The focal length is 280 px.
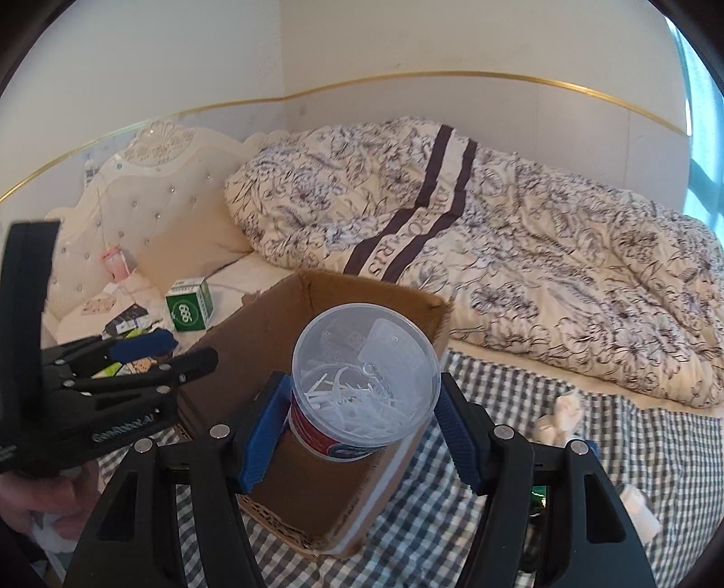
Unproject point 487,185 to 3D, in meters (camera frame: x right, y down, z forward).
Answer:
(0.349, -0.328, 0.672)

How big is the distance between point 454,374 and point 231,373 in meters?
0.309

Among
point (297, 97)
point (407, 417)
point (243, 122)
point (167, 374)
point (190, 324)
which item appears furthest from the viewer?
point (297, 97)

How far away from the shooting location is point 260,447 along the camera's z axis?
73 mm

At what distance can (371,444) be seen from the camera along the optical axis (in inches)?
3.44

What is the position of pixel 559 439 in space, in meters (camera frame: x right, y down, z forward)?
(0.236, 0.162, 0.241)

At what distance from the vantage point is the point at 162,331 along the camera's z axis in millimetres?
182

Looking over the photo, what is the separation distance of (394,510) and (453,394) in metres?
0.230

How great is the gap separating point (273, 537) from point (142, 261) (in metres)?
0.974

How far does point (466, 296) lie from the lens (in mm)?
437

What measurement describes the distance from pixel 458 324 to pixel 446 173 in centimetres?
45.1

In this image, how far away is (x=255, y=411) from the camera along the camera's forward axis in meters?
0.080

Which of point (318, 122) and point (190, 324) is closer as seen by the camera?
point (190, 324)

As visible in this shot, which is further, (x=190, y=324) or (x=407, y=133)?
(x=407, y=133)

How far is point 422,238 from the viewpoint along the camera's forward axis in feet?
1.900

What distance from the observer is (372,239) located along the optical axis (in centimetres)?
57.9

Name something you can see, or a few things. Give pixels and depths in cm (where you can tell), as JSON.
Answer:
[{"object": "clear lidded tub", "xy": [367, 385]}, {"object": "box", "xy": [254, 344], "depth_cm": 33.2}, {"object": "checked cloth", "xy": [588, 407], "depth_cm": 28.4}, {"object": "white figurine", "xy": [559, 416], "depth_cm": 25.8}]

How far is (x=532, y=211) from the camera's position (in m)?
0.571
